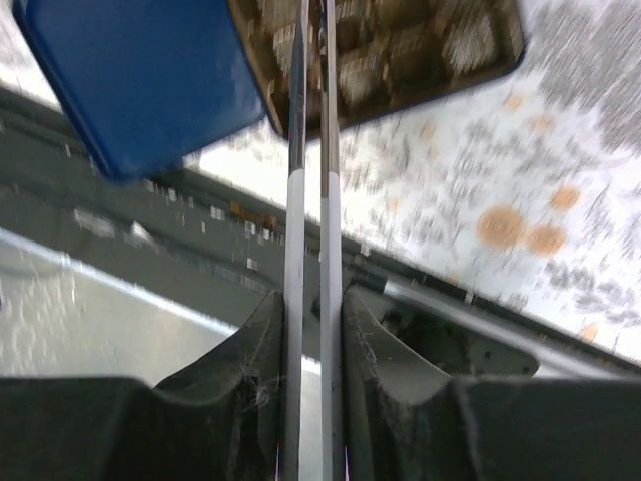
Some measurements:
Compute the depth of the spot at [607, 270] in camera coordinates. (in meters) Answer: 0.384 metres.
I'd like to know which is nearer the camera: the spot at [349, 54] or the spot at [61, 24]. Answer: The spot at [349, 54].
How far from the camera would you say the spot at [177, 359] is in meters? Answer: 0.494 metres.
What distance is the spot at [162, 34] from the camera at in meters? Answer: 0.369 metres.
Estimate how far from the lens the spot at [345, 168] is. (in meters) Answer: 0.388 metres.
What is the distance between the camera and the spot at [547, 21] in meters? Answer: 0.323 metres.
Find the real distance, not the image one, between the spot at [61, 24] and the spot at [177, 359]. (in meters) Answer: 0.354 metres.
